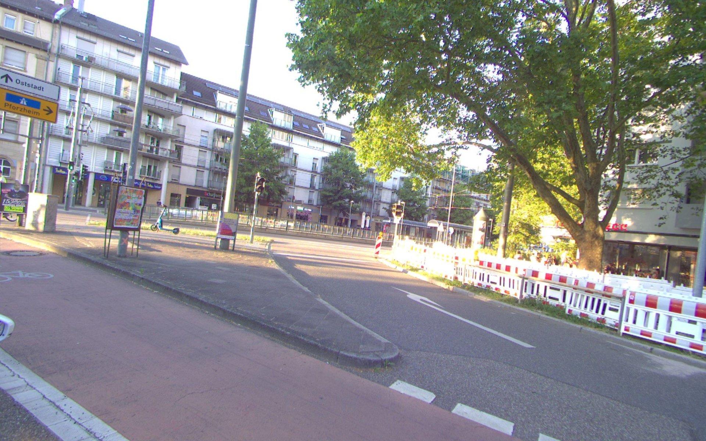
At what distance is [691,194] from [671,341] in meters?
22.0

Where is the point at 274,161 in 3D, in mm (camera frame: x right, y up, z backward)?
(-11267, 9363, -51068)

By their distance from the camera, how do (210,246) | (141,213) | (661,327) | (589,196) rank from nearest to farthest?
(141,213), (661,327), (210,246), (589,196)

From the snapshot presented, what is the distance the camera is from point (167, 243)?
11644mm

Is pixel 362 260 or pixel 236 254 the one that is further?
pixel 362 260

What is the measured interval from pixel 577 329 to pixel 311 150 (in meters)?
57.2

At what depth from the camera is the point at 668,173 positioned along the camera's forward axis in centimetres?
1911

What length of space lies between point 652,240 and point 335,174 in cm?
4251

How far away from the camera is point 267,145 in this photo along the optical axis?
51.0 meters

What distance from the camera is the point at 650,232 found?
23.4 m

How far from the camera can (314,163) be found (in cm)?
6276

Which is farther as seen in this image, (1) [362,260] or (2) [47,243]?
(1) [362,260]

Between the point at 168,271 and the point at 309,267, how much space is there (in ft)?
18.1

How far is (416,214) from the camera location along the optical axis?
67318 mm

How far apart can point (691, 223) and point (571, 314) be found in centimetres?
1735

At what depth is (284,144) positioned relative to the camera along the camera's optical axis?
58919 mm

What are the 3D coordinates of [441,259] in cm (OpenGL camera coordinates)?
(349, -111, -1451)

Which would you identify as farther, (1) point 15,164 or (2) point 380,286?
(1) point 15,164

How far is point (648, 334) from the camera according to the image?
745 cm

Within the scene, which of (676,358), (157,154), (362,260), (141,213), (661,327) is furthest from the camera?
(157,154)

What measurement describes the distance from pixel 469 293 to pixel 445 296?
4.50ft

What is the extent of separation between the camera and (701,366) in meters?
6.34

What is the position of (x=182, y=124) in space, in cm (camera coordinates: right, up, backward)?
(-2383, 1409, -5013)
